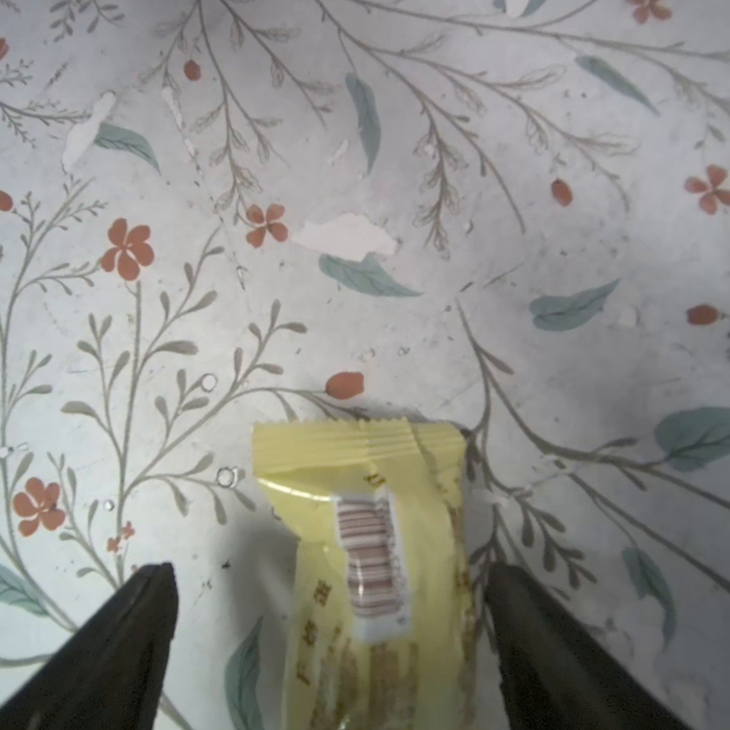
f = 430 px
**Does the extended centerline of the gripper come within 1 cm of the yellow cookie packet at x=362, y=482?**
no

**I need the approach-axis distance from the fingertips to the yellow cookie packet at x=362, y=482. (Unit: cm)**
0.8 cm

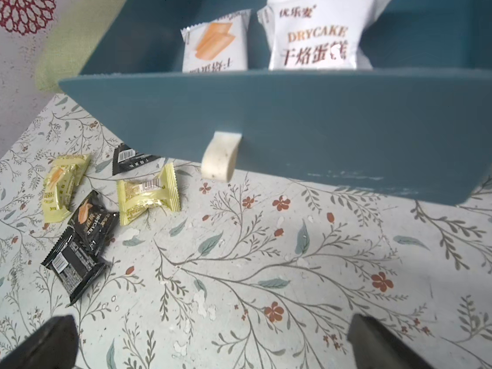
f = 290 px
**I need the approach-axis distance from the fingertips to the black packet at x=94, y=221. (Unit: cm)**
23.4 cm

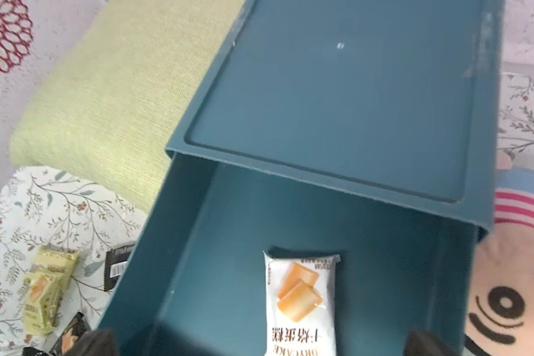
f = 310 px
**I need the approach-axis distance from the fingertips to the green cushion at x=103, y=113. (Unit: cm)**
31.3 cm

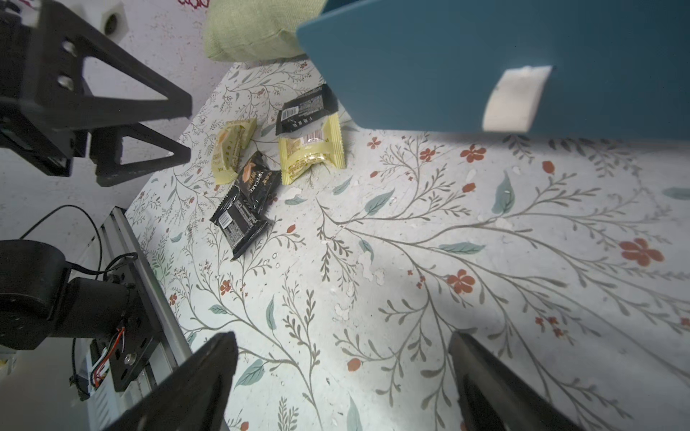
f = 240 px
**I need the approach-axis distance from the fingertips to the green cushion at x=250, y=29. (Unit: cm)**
35.7 cm

